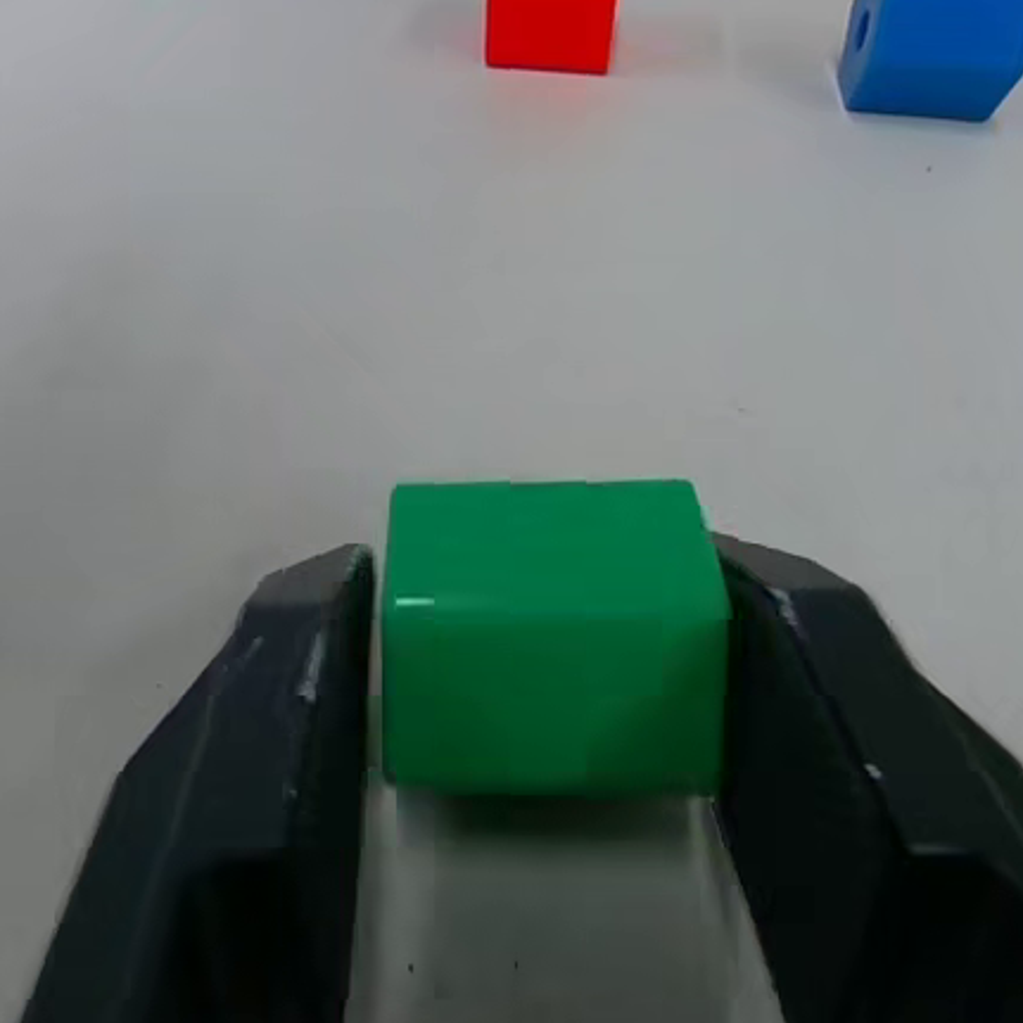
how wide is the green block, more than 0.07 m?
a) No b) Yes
a) No
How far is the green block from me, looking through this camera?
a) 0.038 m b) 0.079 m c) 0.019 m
b) 0.079 m
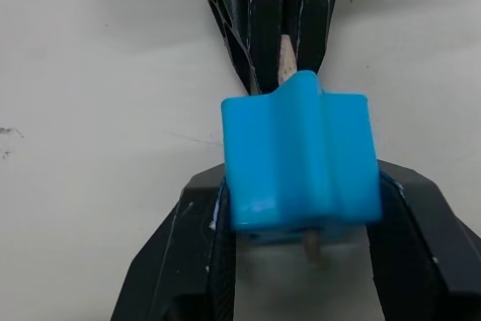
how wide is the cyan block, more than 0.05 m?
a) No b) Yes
a) No
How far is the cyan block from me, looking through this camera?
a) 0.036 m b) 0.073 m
b) 0.073 m
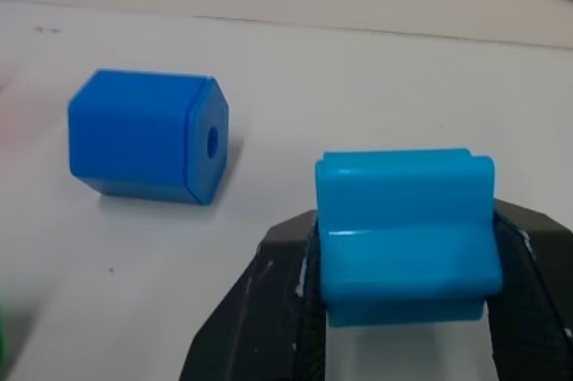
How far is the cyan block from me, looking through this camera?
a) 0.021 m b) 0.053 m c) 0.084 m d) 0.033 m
c) 0.084 m
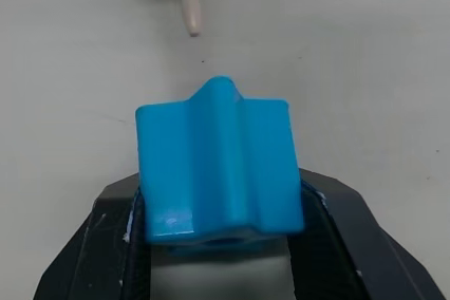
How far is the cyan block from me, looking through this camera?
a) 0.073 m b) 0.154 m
a) 0.073 m
